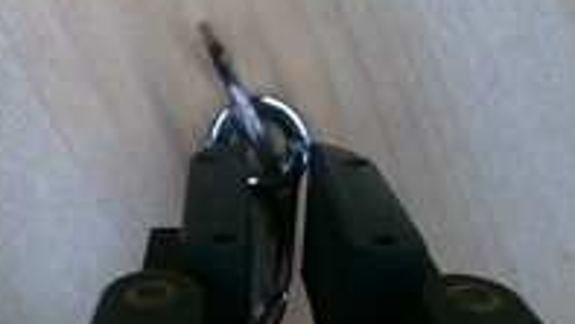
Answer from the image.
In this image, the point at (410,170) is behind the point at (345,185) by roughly 0.03 metres.
